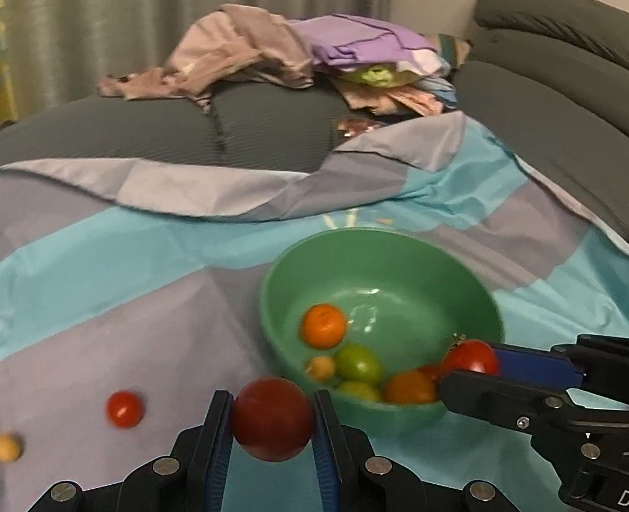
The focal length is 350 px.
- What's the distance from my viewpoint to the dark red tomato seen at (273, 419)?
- about 9.4 centimeters
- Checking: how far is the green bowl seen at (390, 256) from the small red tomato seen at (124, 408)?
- about 28.8 centimeters
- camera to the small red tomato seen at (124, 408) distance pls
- about 22.2 centimeters
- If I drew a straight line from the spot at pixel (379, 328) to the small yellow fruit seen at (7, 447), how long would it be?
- about 37.1 centimeters
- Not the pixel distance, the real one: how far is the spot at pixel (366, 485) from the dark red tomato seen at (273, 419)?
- about 3.7 centimeters
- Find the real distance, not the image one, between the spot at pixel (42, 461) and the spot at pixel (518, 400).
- about 33.0 centimeters
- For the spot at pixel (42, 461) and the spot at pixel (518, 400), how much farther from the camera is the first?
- about 8.3 centimeters
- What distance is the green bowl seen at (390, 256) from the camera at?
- about 35.8 centimeters
